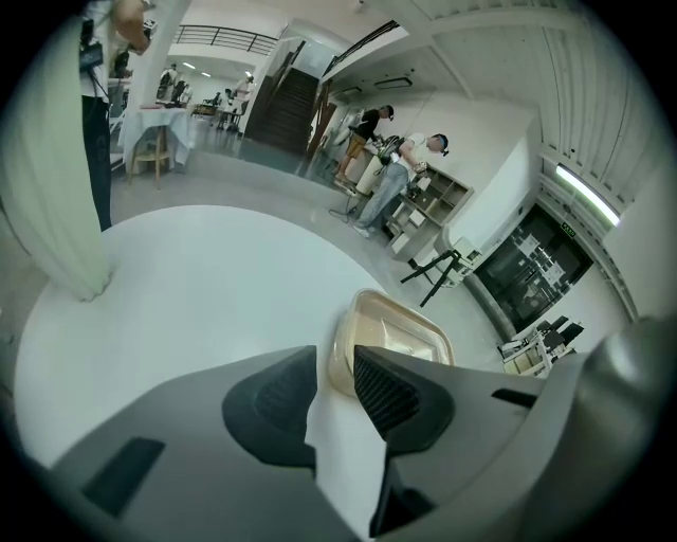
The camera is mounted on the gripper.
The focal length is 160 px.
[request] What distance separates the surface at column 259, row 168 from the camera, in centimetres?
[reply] 160.0 cm
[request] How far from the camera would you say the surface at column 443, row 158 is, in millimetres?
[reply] 1898 mm
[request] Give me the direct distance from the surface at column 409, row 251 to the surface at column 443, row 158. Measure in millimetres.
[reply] 1593 mm
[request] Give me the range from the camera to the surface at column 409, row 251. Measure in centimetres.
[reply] 209.2 cm
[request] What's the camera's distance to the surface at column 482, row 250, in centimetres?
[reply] 282.3 cm
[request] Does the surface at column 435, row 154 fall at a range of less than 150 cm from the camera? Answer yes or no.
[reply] no
